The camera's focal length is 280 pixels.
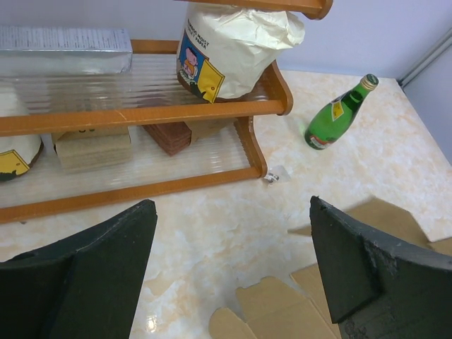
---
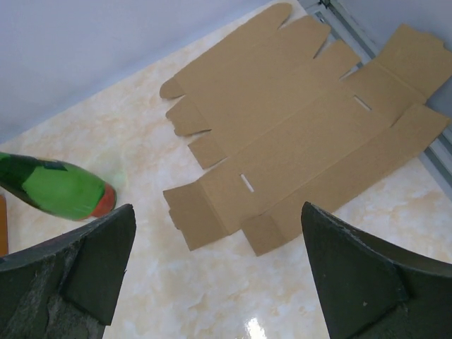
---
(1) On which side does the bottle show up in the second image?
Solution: left
